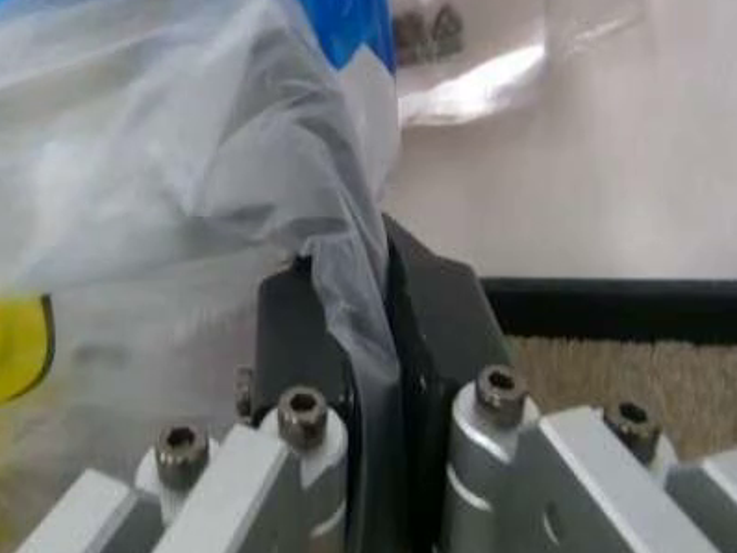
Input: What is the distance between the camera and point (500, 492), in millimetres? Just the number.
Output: 90
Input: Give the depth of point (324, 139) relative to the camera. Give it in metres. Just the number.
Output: 0.122
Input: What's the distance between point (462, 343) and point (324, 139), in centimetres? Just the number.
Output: 4.3
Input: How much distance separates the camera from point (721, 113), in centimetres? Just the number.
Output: 40.9
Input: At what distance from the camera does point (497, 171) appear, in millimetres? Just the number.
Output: 476
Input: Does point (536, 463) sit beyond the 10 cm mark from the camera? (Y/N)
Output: N
